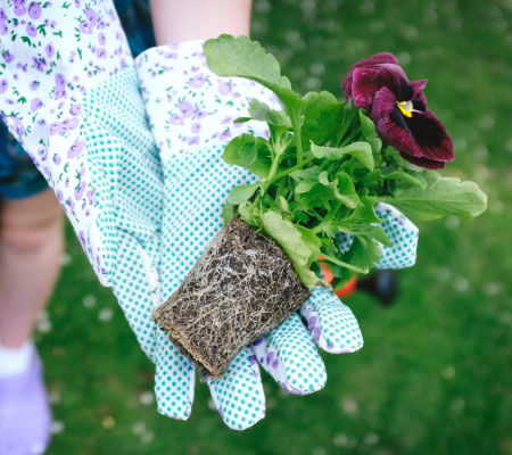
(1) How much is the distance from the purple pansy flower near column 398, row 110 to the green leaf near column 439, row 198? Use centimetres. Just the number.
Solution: 5.8
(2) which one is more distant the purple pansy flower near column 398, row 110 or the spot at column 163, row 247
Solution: spot at column 163, row 247
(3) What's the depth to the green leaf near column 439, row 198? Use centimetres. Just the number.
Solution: 49.5
